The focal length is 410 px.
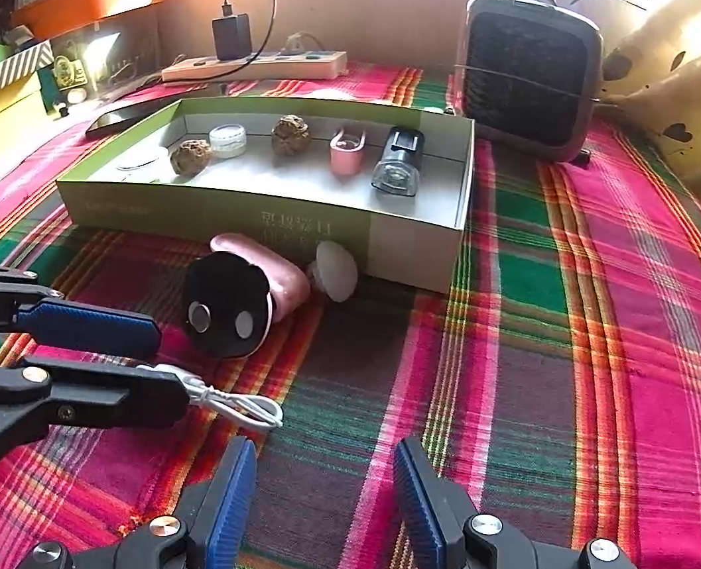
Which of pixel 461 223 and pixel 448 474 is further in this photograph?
pixel 461 223

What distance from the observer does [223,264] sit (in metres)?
0.15

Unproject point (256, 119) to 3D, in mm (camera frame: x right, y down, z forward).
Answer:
(-73, -135, 305)

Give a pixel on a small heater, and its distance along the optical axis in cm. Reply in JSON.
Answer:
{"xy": [529, 72], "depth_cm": 26.5}

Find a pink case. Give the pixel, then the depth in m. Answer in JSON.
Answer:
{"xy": [286, 281], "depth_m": 0.161}

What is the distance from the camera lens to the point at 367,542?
0.10 meters

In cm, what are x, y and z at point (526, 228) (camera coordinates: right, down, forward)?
(10.6, -3.7, 23.0)

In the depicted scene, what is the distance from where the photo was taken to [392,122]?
278mm

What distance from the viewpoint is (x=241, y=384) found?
0.481 ft

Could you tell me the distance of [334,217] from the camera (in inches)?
6.75

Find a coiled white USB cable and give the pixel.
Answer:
(234, 404)

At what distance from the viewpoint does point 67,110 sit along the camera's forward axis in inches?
18.84

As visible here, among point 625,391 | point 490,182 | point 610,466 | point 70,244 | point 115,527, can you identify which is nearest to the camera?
point 115,527

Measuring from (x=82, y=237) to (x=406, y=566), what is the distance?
0.835 ft

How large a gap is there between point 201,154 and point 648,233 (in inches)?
12.74

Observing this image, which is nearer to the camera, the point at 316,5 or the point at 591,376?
the point at 591,376

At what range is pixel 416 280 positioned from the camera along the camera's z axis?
18.1 cm

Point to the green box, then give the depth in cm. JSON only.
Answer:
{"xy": [258, 220], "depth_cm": 18.4}

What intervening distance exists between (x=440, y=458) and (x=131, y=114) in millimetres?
440

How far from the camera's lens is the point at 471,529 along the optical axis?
0.07m

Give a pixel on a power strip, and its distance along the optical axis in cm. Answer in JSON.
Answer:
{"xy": [258, 66], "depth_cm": 46.9}

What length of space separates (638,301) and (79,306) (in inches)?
10.72
